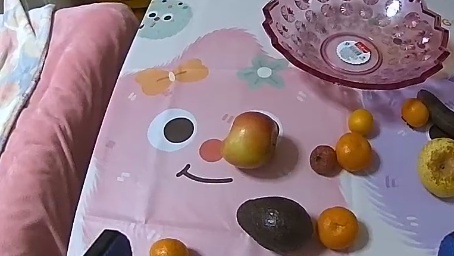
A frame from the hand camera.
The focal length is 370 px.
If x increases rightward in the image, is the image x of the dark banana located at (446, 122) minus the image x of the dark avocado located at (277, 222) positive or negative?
positive

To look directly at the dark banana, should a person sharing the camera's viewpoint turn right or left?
right

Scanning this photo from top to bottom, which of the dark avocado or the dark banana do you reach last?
the dark avocado

